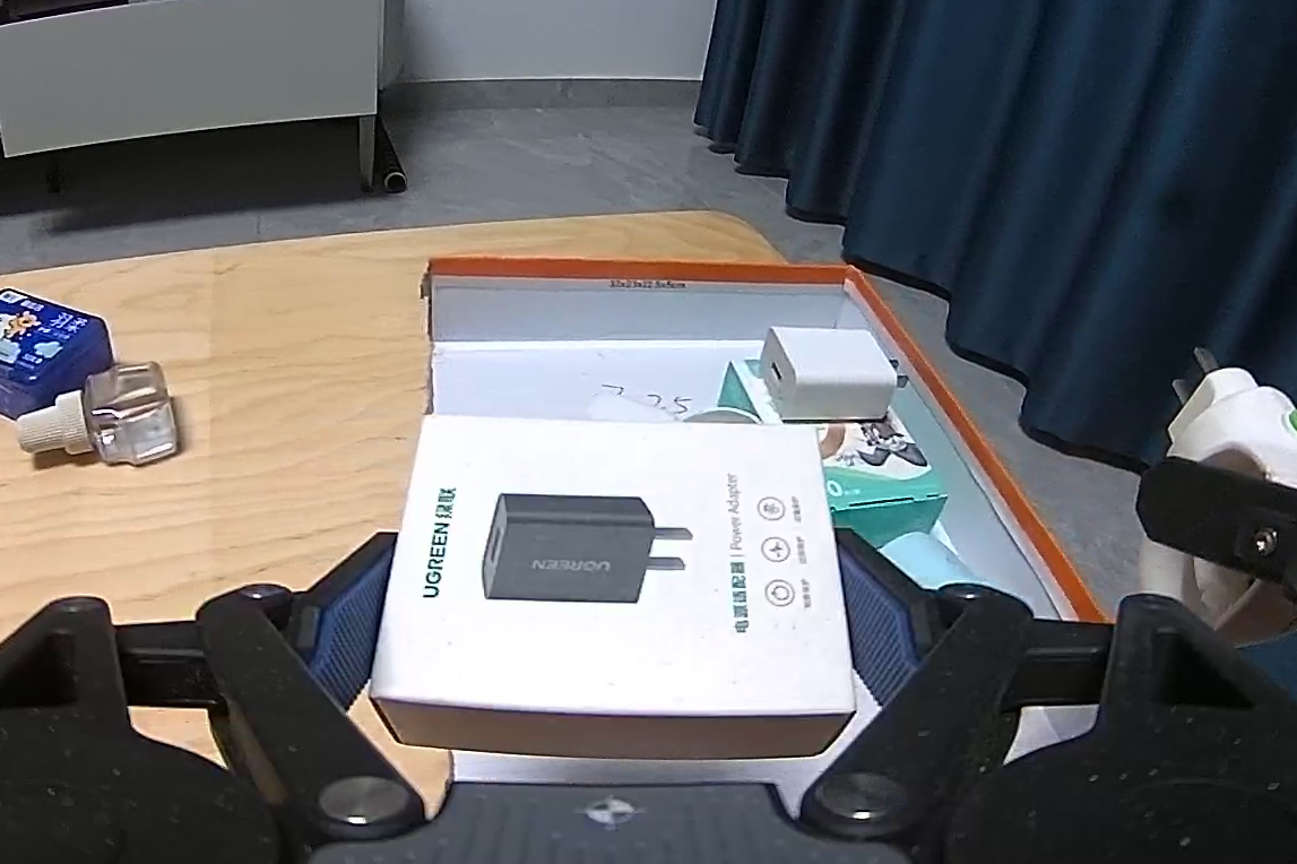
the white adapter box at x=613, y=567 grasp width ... 72 millimetres
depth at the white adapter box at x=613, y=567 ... 130 millimetres
